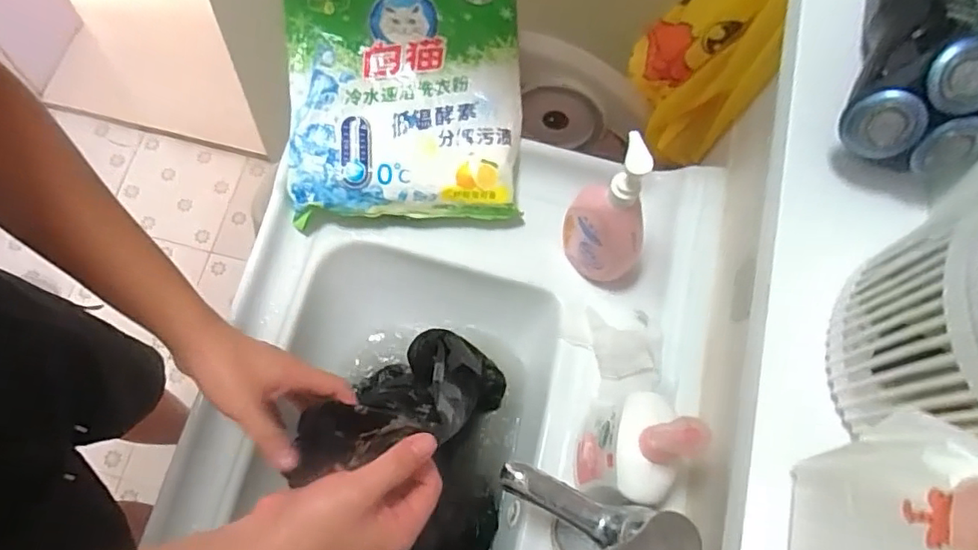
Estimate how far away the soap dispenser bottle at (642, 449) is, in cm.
51.9
